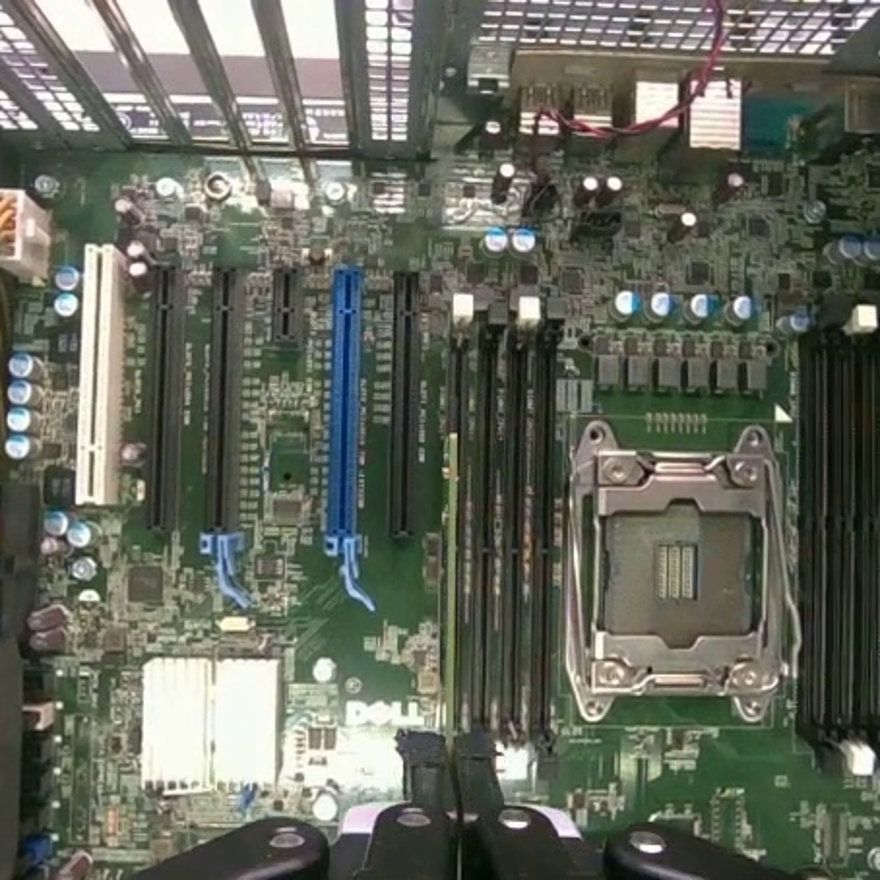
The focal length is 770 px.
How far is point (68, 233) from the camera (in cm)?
26.3
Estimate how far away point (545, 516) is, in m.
0.263
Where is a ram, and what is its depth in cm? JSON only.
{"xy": [452, 582], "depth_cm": 26.1}
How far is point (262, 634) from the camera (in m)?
0.260
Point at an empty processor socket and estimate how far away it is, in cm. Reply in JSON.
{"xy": [679, 572], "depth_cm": 26.3}
